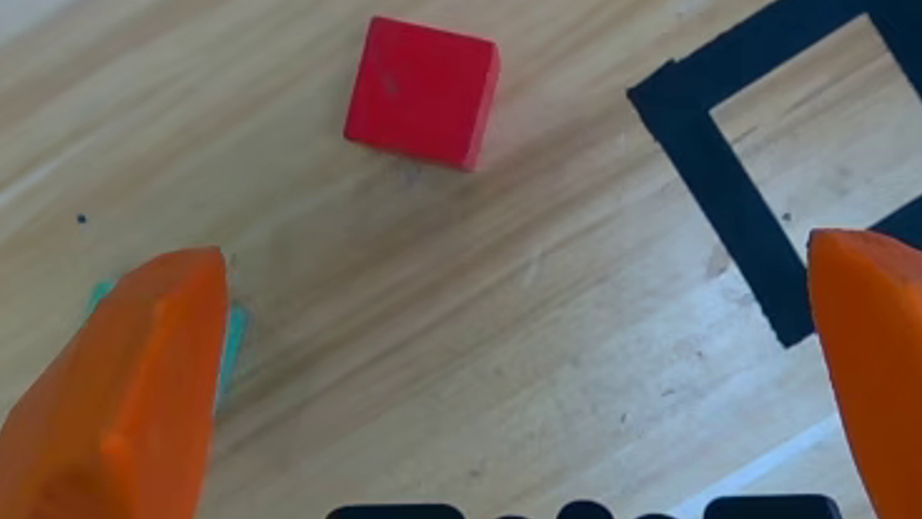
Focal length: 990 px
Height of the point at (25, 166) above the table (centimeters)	0
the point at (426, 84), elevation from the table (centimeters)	4
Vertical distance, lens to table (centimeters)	34
